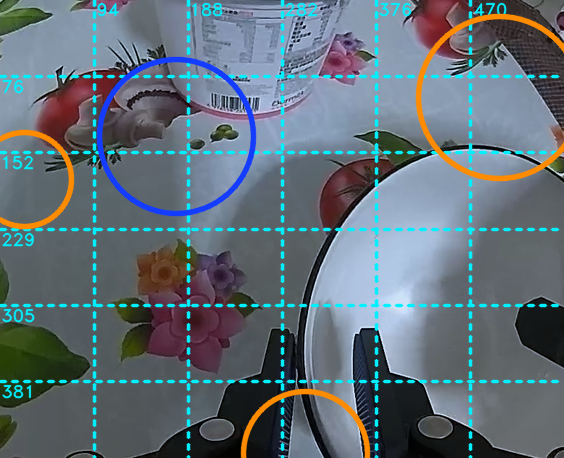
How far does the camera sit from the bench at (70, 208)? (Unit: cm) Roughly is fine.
19cm
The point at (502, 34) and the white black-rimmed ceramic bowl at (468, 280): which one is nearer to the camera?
The white black-rimmed ceramic bowl at (468, 280)
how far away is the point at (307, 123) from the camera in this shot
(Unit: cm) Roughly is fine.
23cm
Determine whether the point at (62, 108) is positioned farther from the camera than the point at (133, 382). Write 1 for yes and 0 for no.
1
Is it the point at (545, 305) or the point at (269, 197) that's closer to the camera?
The point at (545, 305)
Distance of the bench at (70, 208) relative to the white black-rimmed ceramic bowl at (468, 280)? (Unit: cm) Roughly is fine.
17cm
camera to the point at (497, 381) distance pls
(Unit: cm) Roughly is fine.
15cm
